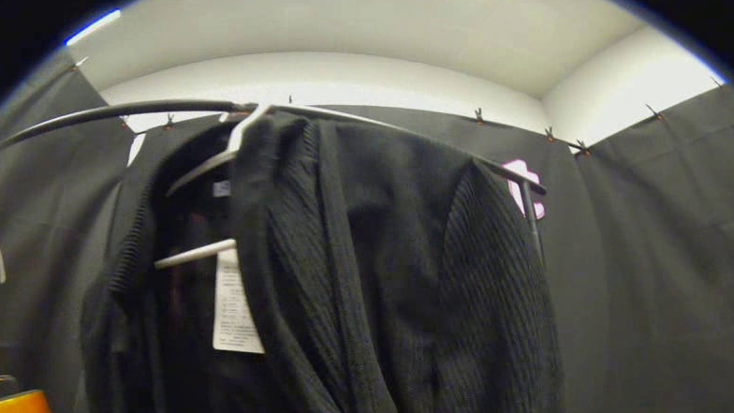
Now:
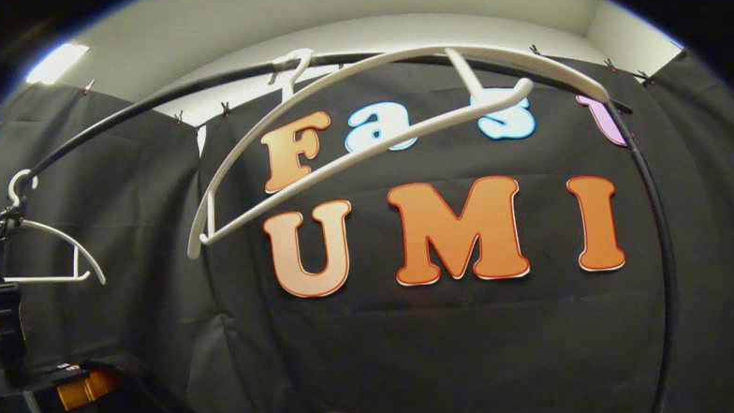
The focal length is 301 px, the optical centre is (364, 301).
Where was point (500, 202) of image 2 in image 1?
hidden
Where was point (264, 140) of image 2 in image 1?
hidden
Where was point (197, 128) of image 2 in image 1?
[135, 135]
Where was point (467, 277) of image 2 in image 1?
hidden
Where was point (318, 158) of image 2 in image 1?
hidden
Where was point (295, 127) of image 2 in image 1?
hidden
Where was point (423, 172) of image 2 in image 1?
hidden
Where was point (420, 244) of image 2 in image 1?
hidden
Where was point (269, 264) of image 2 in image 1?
hidden
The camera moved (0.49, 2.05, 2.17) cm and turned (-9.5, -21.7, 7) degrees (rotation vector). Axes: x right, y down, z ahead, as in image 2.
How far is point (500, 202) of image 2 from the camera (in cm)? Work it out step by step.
In image 1: hidden, so can't triangulate
Depth by eye ≈ 73.0 cm
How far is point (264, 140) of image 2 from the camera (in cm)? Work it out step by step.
In image 1: hidden, so can't triangulate
Depth by eye ≈ 96.6 cm
